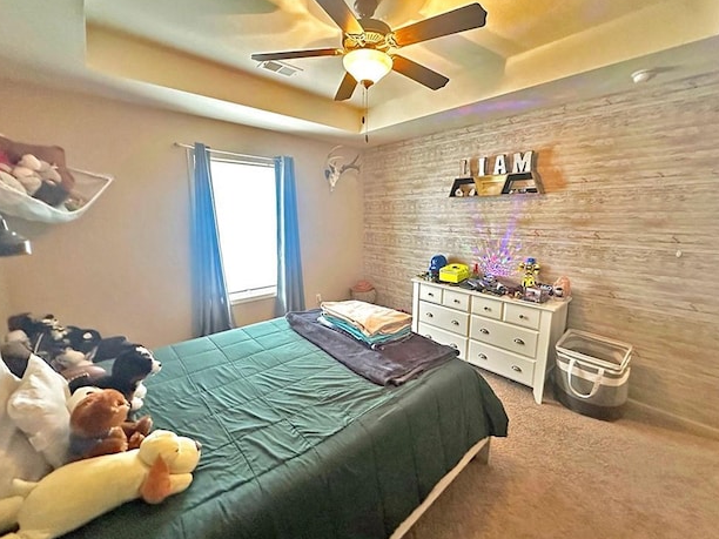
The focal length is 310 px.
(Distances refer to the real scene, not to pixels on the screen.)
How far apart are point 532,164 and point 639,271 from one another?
1117mm

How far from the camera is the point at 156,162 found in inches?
106

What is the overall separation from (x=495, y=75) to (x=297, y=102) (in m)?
1.66

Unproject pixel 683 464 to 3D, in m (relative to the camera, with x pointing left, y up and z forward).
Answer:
(-1.89, -1.14, 1.80)

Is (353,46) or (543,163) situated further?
(543,163)

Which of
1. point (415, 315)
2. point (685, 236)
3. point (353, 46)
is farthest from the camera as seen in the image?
point (415, 315)

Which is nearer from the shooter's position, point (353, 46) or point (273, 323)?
point (353, 46)

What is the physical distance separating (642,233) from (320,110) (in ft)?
9.19

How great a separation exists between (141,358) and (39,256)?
1613 mm

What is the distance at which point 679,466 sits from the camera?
1780mm

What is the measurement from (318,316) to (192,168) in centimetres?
182

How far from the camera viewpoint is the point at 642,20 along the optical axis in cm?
168

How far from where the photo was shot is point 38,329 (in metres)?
1.83

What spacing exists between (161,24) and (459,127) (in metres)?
2.52

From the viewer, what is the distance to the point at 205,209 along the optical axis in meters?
2.91

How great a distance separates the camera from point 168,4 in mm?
1691

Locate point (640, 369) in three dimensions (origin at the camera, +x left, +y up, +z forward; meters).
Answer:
(-2.07, -0.73, 2.25)

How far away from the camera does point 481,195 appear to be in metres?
2.95

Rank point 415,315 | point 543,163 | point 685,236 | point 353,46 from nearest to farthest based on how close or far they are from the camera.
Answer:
point 353,46 < point 685,236 < point 543,163 < point 415,315

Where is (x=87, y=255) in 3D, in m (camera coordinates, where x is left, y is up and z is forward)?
(2.09, 0.11, 2.45)

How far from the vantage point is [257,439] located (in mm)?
1224

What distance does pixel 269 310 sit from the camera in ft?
11.8

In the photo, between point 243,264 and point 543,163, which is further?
point 243,264
